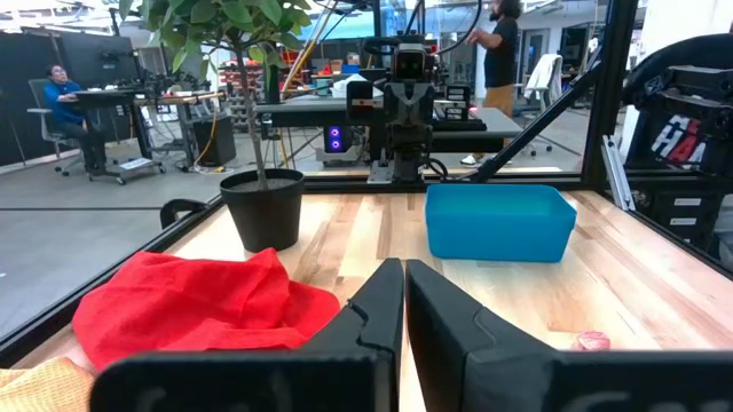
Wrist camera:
1. Is the red cloth located at (176,303) to the gripper's left or to its right?
Left.
2. Forward gap along the tool axis between gripper tips and the red cloth located at (176,303)?
19.2cm.
3. How much up or down, in end-effector terms, separates the jaws' aim from the red cloth located at (176,303)?
Down: 14.1cm.
